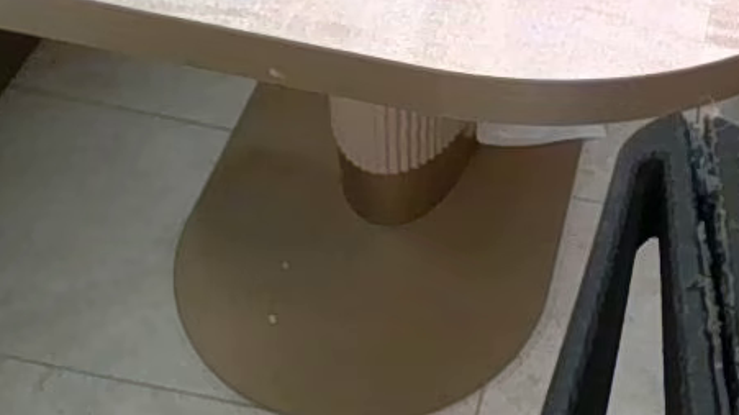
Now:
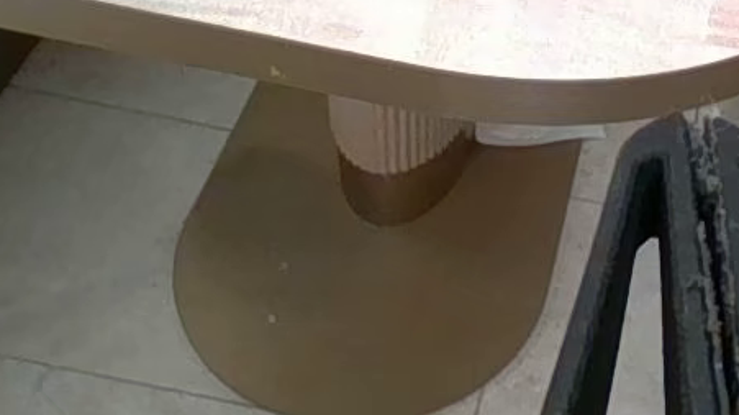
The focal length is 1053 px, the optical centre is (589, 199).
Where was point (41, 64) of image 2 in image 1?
[43, 64]
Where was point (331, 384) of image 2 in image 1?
[332, 385]
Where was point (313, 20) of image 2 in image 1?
[311, 20]
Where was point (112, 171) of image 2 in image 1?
[113, 171]
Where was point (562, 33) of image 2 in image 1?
[561, 33]
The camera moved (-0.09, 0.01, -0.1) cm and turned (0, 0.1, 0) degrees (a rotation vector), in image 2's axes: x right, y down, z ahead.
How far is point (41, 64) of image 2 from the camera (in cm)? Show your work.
Same point in image 1: (43, 64)
Lens distortion: small
Corrected for the turn = (43, 64) rotated by (0, -0.1, 0) degrees = (41, 64)
Shift in x = 41 - 41 = 0 px, too small to triangulate
Depth ≈ 122.9 cm
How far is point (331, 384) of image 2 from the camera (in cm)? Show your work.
Same point in image 1: (332, 385)
Lens distortion: small
Corrected for the turn = (332, 385) rotated by (0, -0.1, 0) degrees = (330, 385)
Shift in x = 330 - 331 = -1 px, too small to triangulate
Depth ≈ 102.8 cm
